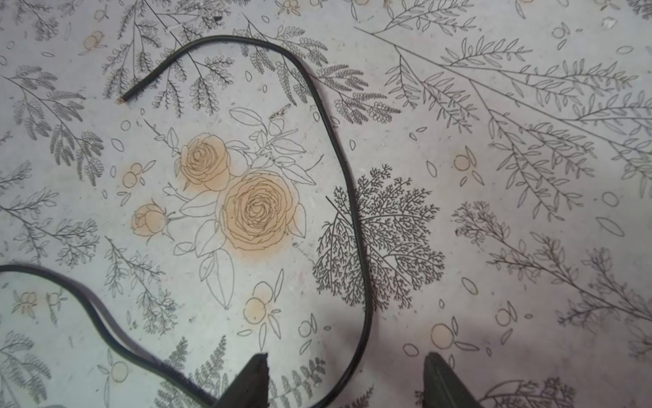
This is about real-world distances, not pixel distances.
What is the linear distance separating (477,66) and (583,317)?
0.115 m

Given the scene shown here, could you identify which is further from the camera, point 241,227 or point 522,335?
point 241,227

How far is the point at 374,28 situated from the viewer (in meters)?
0.160

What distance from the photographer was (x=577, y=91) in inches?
5.11

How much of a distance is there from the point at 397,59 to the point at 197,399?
177 millimetres

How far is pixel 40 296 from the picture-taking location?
0.509 ft

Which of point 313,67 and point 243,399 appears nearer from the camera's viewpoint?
point 243,399

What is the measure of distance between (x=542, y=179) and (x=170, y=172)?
18.2 centimetres

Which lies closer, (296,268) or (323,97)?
(296,268)

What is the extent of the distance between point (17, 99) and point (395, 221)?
9.48 inches

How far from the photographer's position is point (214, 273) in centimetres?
14.1

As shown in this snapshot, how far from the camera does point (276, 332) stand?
0.421ft

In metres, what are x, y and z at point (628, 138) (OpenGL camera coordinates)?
(0.135, 0.027, -0.120)

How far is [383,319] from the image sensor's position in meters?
0.121

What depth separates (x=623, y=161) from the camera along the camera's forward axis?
4.66 inches

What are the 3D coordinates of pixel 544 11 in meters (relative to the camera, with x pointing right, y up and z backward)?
(0.114, 0.094, -0.143)

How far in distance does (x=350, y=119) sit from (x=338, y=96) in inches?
0.56

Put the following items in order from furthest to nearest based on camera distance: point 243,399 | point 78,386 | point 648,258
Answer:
1. point 78,386
2. point 648,258
3. point 243,399

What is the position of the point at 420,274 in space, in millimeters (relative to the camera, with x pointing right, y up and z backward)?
(41, -28, -123)

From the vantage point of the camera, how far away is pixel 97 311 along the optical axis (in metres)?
0.147

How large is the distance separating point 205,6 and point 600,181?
23.1 cm

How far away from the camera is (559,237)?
11.6cm

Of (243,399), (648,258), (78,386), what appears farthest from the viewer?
(78,386)
